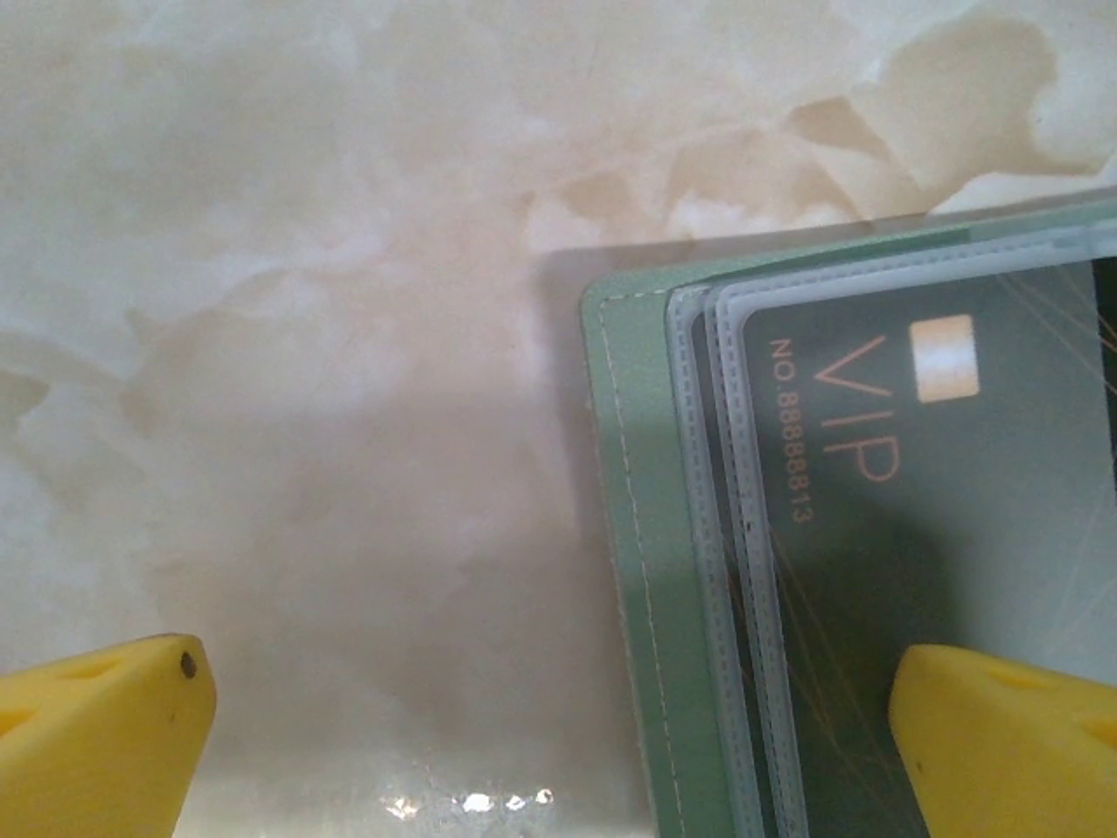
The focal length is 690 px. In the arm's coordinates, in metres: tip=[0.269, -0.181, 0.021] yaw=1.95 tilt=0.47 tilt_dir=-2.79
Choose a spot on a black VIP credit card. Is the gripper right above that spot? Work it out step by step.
Black VIP credit card: at (932, 419)
Going straight down, the gripper lands at: (551, 650)
Gap right in the image ≈ 0.051 m
Gap up in the image ≈ 0.036 m
Image right, in the arm's axes = (cos(yaw), sin(yaw)) = (cos(1.95), sin(1.95)) = (-0.370, 0.929)
Image up, in the arm's axes = (-sin(yaw), cos(yaw)) = (-0.929, -0.370)
Move = gap right × image right + gap up × image up = 0.051 × (-0.370, 0.929) + 0.036 × (-0.929, -0.370) = (-0.052, 0.034) m
New position = tip + move = (0.269, -0.181) + (-0.052, 0.034) = (0.217, -0.147) m
Length of the move = √((-0.052)² + 0.034²) = 0.062 m
Lined up (within 0.02 m)? 0.062 ≥ 0.02, so no
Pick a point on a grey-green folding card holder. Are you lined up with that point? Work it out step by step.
Grey-green folding card holder: at (688, 734)
Going straight down, the gripper lands at: (551, 650)
Gap right in the image ≈ 0.019 m
Gap up in the image ≈ -0.009 m
Image right, in the arm's axes = (cos(yaw), sin(yaw)) = (cos(1.95), sin(1.95)) = (-0.370, 0.929)
Image up, in the arm's axes = (-sin(yaw), cos(yaw)) = (-0.929, -0.370)
Move = gap right × image right + gap up × image up = 0.019 × (-0.370, 0.929) + (-0.009) × (-0.929, -0.370) = (0.001, 0.021) m
New position = tip + move = (0.269, -0.181) + (0.001, 0.021) = (0.270, -0.160) m
Length of the move = √(0.001² + 0.021²) = 0.021 m
Lined up (within 0.02 m)? 0.021 ≥ 0.02, so no
